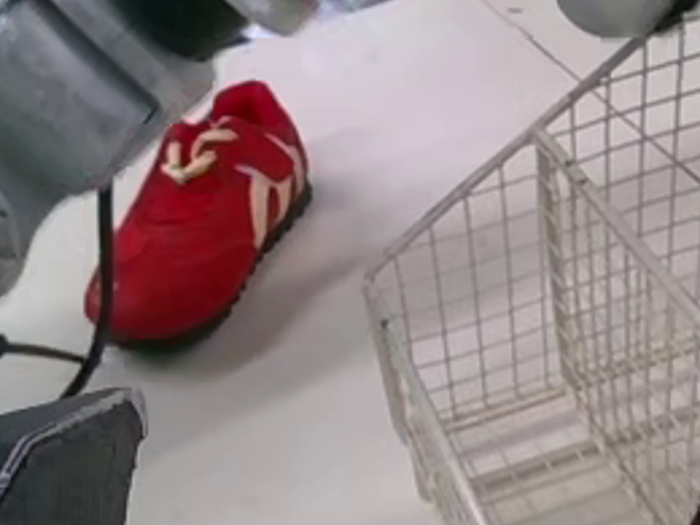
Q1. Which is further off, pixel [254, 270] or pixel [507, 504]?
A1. pixel [254, 270]

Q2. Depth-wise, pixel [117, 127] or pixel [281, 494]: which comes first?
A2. pixel [117, 127]

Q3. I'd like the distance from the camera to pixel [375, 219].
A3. 0.555 m

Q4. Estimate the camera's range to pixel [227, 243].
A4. 0.505 m

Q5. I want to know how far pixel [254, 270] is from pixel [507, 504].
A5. 0.194 m

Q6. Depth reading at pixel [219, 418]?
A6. 0.456 m

